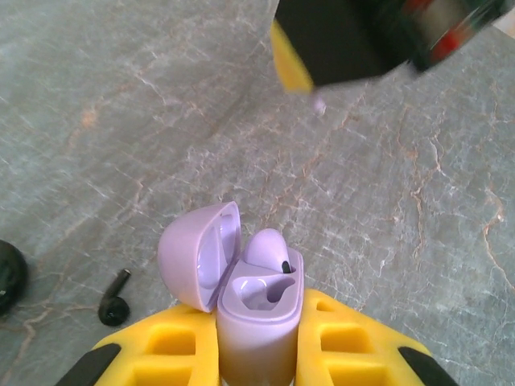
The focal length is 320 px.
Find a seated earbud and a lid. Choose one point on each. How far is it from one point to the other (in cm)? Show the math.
Seated earbud: pixel (267, 248), depth ≈ 9.0 cm
Lid: pixel (199, 244), depth ≈ 7.1 cm
Gap across the image ≈ 1.7 cm
Depth gap = 9.0 - 7.1 = 1.9 cm
Straight-line distance = √(gap across the image² + depth gap²) = √(1.7² + 1.9²) = 2.5 cm
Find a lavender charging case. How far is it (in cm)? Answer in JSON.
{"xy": [206, 269], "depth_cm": 7.7}
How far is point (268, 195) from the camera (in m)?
0.245
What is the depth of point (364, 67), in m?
0.112
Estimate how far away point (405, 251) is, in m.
0.243
